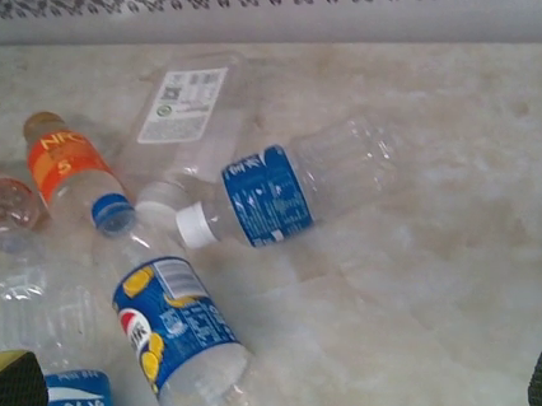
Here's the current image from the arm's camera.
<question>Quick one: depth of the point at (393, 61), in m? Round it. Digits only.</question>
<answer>0.46</answer>
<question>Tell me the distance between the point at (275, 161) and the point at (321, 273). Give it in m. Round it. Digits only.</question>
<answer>0.08</answer>
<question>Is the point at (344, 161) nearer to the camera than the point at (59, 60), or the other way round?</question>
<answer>point at (344, 161)</answer>
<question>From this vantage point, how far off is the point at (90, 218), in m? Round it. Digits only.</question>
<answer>0.40</answer>
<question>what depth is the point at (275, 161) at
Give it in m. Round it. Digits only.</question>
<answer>0.34</answer>
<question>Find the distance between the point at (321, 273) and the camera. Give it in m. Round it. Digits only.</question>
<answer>0.35</answer>
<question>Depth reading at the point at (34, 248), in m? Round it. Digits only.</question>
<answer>0.40</answer>
